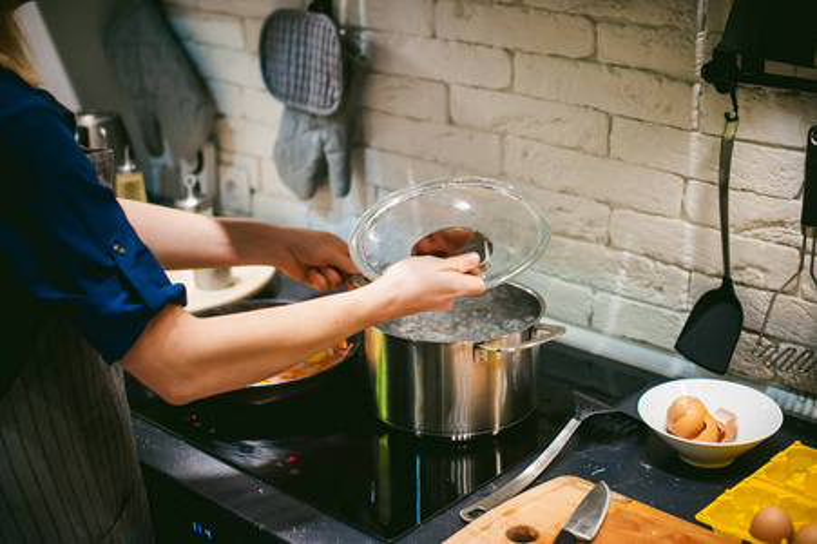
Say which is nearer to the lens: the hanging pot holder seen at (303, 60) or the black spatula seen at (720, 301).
the black spatula
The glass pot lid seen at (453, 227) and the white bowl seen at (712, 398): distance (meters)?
0.36 metres
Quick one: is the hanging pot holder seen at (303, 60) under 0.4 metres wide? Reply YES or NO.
YES
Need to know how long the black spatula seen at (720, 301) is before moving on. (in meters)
0.32 metres
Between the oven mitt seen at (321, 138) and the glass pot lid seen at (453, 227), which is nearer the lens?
the glass pot lid
